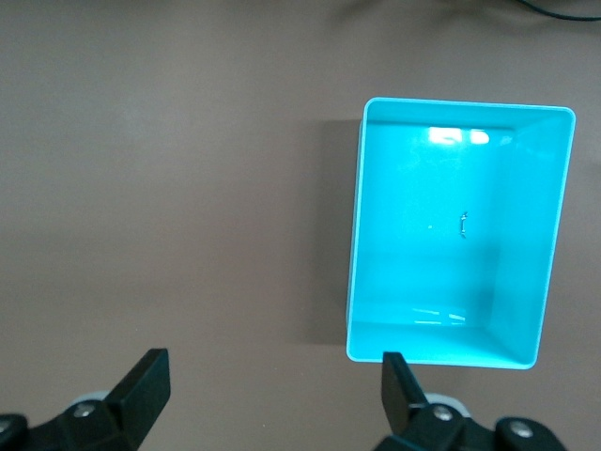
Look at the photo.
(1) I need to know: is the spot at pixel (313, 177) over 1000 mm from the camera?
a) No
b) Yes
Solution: a
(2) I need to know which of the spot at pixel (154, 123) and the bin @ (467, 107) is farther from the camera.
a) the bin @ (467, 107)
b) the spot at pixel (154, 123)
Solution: b
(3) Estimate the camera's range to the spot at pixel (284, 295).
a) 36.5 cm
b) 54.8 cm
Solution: b
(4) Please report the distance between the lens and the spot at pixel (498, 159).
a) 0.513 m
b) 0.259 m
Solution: a
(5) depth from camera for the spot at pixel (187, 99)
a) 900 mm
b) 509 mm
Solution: b
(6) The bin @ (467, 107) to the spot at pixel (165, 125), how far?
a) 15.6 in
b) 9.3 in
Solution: a
